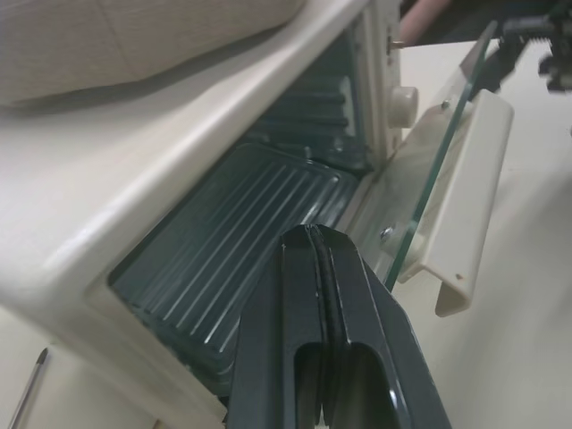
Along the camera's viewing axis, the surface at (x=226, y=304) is 25.5 cm out.
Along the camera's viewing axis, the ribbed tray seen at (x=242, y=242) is 29.9 cm out.
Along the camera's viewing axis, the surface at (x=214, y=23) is 14.1 cm out.
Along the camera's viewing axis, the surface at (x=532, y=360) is 21.3 cm out.
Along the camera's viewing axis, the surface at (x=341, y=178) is 33.3 cm out.
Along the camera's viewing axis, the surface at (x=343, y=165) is 34.0 cm out.
